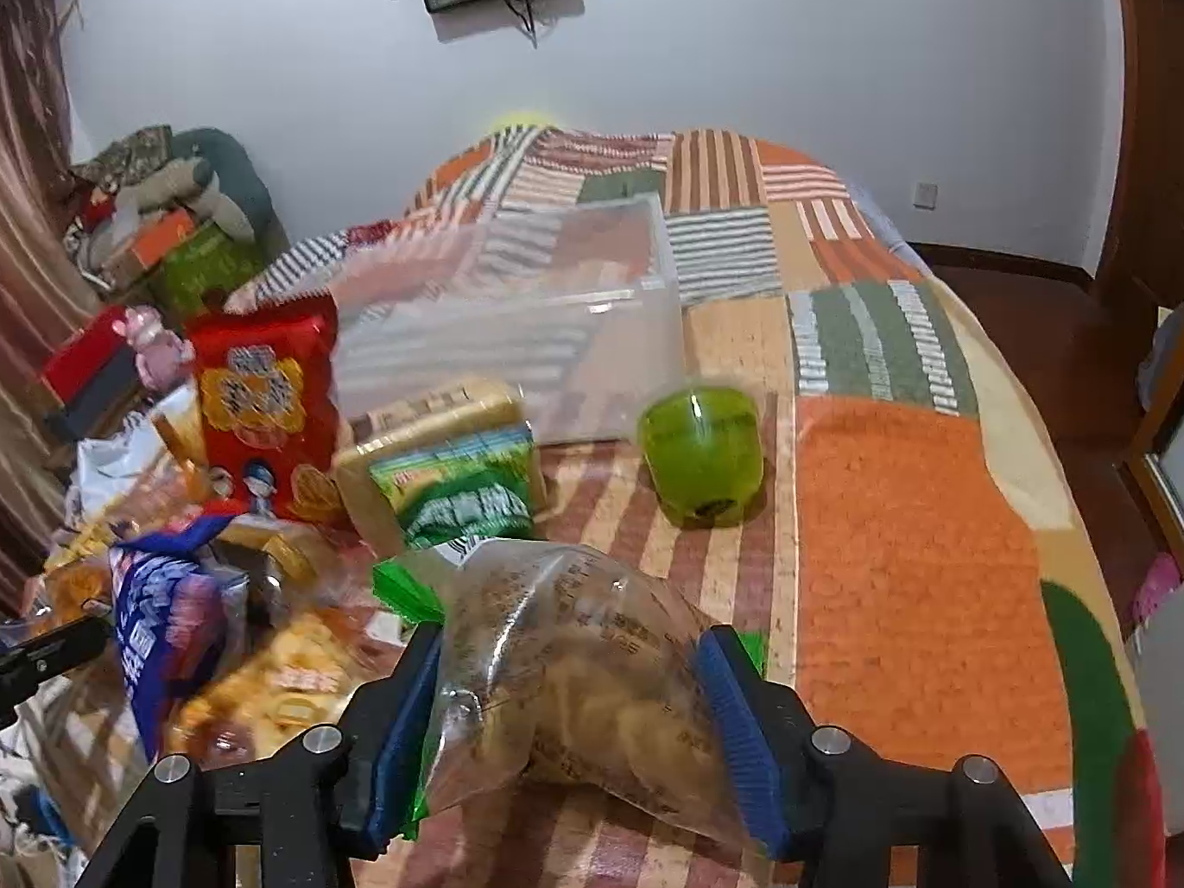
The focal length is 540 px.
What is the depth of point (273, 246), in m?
1.50
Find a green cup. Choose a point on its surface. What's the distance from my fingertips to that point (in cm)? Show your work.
Where the fingertips would meet: at (576, 655), depth ≈ 12.9 cm
Green cup: at (702, 460), depth ≈ 18.9 cm
Ahead = object depth − fingertip depth = 18.9 − 12.9 = 6.0 cm
Right of the fingertips ≈ 4.6 cm
Down from the fingertips ≈ -5.4 cm
Straight-line distance = √(ahead² + right² + down²) = √(6.0² + 4.6² + (-5.4)²) = 9.3 cm
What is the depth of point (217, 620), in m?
0.14
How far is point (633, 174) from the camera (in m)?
0.59
